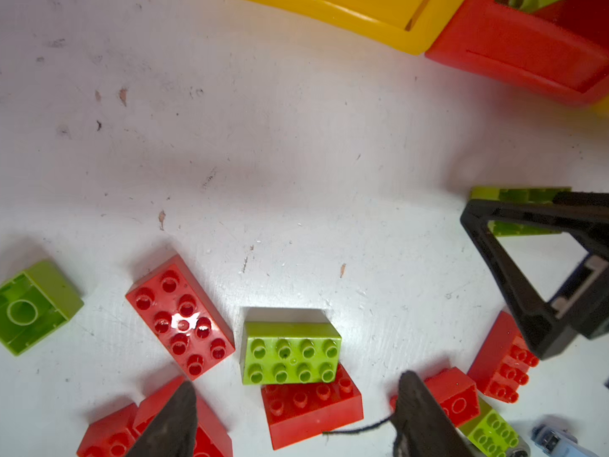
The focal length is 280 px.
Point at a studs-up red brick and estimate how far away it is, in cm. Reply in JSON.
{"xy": [168, 297], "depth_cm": 15.8}
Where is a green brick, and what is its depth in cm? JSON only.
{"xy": [33, 304], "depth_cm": 14.2}
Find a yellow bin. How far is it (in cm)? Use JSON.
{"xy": [403, 18], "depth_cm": 13.7}
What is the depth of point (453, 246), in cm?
21.4
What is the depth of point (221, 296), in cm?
18.4
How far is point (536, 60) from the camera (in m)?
0.155
